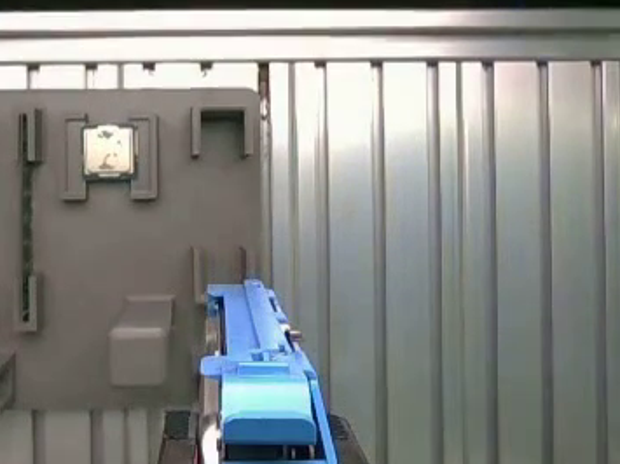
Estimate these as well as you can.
Input: Does a 6.7 cm opening suffice to grasp the small chip across its width? Return a boolean.
Output: true
Input: Let me check the distance from the ribbed metal table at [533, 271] to the grey fixture plate at [105, 253]. Round it. Answer in a sentence.
Output: It comes to 30 cm.
Input: How far does the camera sit from the grey fixture plate? Round it. Tell me briefly.
Output: Somewhere near 47 cm.
